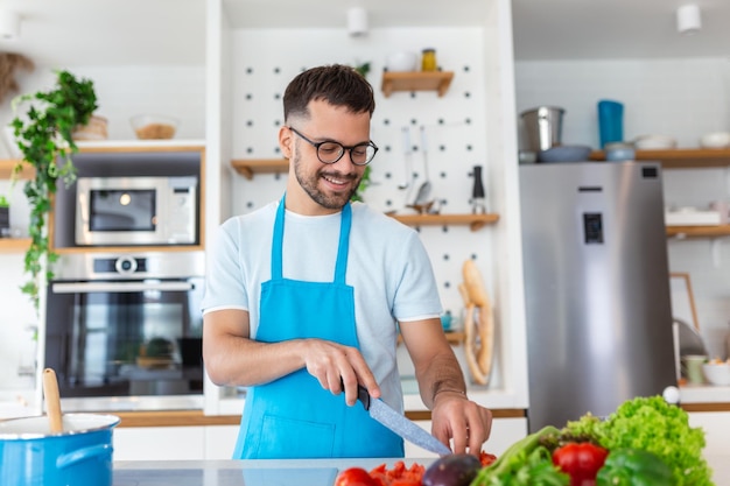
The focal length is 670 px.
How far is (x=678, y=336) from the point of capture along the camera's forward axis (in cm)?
336

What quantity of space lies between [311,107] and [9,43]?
8.56 feet

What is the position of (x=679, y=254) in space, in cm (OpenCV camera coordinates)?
(170, 6, 361)

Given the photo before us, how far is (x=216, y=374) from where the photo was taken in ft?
4.61

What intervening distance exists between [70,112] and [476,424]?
7.88 ft

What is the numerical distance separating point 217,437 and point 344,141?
1.72m

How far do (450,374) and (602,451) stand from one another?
0.62m

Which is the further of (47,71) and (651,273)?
(47,71)

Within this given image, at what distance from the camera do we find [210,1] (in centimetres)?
300

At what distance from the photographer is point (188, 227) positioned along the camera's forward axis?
9.51ft

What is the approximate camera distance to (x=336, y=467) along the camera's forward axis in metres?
1.19

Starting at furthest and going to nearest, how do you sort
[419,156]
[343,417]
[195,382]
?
[419,156] > [195,382] > [343,417]

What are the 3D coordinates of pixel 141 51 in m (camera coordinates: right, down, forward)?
(-1.16, -1.00, 3.47)

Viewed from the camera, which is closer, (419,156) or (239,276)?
(239,276)

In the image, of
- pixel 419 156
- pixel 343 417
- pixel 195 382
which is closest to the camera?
pixel 343 417

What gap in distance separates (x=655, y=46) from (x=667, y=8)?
0.43 m

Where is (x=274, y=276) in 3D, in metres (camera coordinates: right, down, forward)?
(-0.21, 0.08, 1.52)

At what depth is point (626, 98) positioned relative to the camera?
3.70m

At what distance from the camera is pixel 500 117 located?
3018 mm

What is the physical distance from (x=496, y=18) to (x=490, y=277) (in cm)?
122

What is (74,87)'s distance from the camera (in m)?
2.91

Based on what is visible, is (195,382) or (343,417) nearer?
(343,417)

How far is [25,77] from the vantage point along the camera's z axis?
362 cm
